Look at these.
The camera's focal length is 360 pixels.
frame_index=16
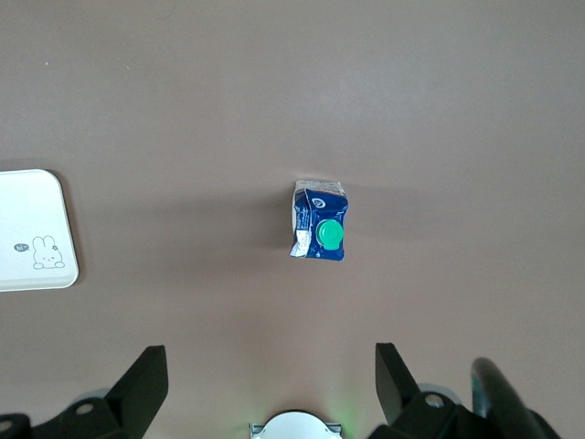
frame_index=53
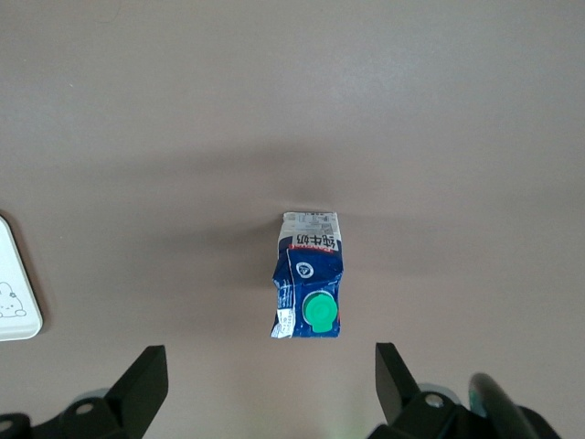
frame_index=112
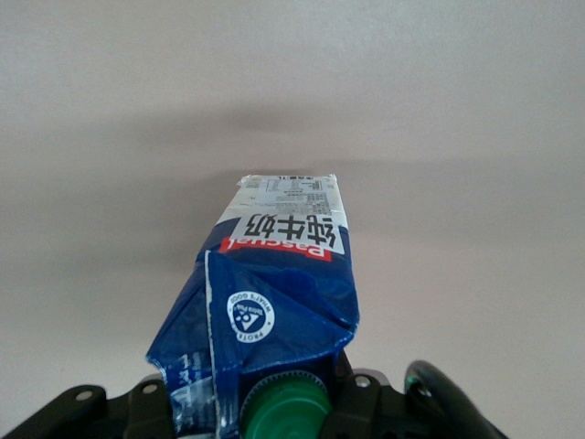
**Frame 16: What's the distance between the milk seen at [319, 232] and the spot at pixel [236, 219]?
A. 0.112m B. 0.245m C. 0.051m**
B

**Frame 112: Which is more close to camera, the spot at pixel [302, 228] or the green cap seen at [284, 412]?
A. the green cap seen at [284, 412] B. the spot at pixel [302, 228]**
A

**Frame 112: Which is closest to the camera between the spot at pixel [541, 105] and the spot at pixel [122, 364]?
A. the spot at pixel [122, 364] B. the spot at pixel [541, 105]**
B

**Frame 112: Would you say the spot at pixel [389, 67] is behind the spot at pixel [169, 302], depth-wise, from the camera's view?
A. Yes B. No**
B

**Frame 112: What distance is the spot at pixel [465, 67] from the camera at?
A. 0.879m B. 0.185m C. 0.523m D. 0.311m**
D

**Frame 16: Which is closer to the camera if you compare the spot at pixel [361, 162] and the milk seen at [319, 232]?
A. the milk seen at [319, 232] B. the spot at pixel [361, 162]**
A

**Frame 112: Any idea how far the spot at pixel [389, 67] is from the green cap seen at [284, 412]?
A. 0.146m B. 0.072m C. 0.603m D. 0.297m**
D

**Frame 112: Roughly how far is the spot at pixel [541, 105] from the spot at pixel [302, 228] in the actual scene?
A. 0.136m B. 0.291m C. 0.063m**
B

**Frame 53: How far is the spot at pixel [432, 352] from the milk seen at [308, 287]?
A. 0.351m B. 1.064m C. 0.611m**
A

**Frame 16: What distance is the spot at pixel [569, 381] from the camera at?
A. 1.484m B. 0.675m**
B

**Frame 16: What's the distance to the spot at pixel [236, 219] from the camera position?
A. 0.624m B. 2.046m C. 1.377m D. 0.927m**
A

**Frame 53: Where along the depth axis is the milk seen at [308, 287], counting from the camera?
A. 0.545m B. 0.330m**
B

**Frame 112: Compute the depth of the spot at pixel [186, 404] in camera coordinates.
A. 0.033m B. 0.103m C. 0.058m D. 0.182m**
B

